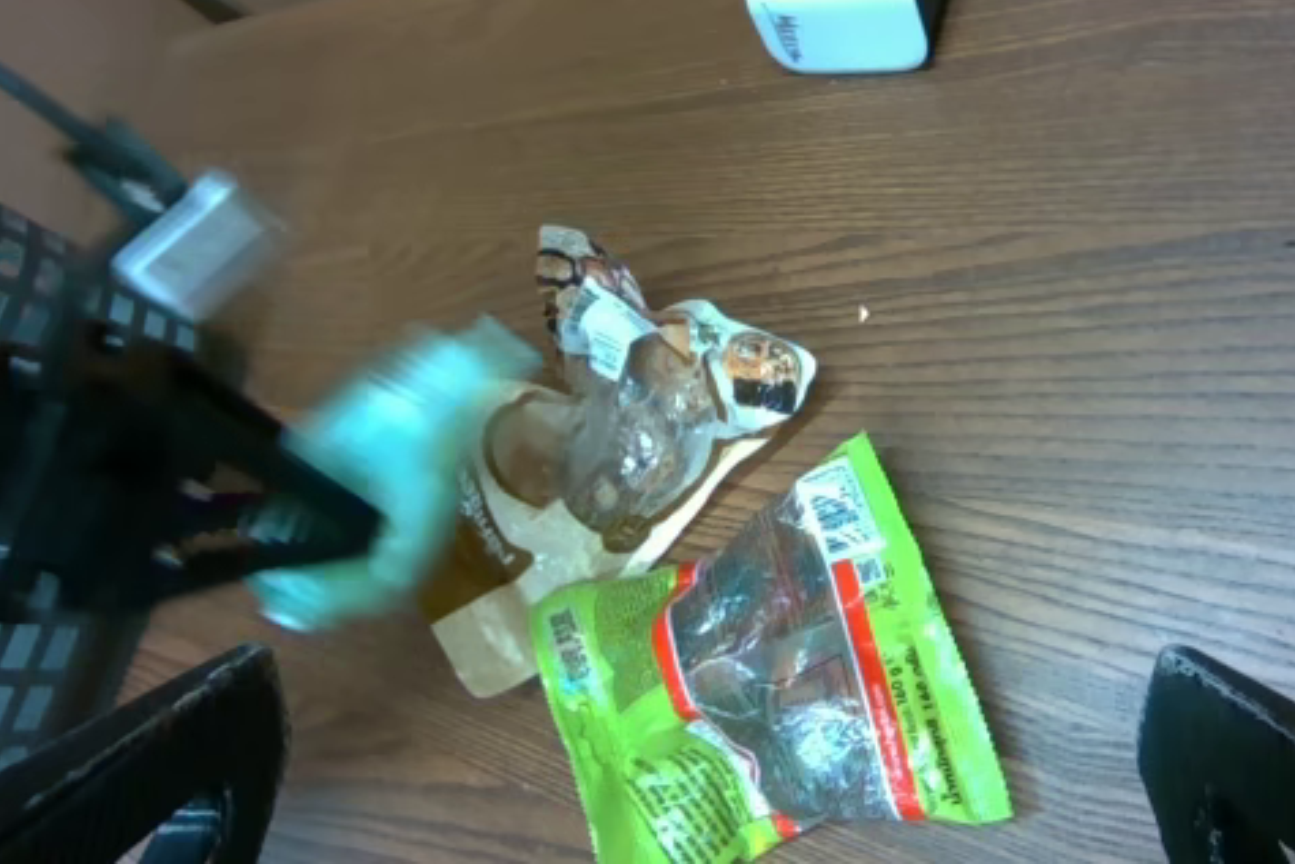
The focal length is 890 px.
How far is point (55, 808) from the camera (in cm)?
6.3
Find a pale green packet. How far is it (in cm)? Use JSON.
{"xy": [762, 699], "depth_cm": 32.7}
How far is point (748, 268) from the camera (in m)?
0.452
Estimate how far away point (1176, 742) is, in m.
0.088
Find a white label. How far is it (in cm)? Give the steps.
Location: (830, 491)
Edge pixels: (817, 468), (852, 554)
Apparent span = √((852 - 817)² + (554 - 468)²) = 93 px
Physical span ≈ 3.7 cm
Distance = focal length × physical span / apparent span = 890 × 3.7 / 93 = 35.4 cm
